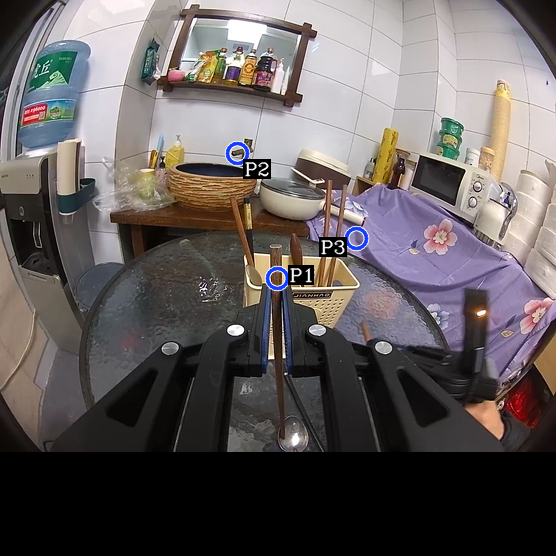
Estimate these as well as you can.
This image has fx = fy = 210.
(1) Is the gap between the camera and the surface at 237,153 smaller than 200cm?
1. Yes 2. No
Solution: 1.
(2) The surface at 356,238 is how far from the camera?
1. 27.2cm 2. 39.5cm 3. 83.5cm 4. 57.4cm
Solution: 3.
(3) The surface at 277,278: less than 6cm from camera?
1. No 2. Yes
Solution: 1.
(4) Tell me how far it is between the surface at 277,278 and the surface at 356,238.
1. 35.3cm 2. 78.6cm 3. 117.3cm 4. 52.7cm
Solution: 2.
